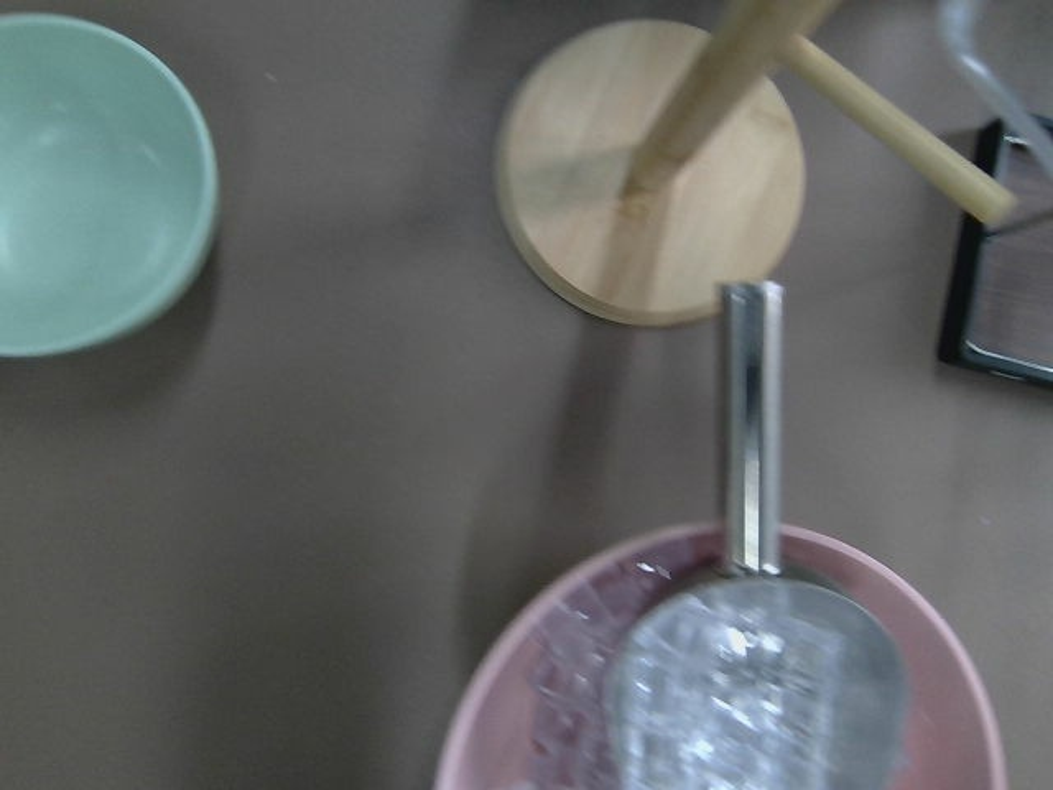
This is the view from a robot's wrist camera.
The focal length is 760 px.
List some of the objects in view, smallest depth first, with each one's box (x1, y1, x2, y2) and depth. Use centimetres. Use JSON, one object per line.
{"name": "metal scoop", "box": [605, 283, 907, 790], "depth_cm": 27.1}
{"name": "pink bowl", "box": [434, 527, 1007, 790], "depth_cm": 28.8}
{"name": "light green bowl", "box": [0, 15, 217, 356], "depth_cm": 33.7}
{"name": "wooden mug rack", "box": [497, 0, 1015, 326], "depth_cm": 34.1}

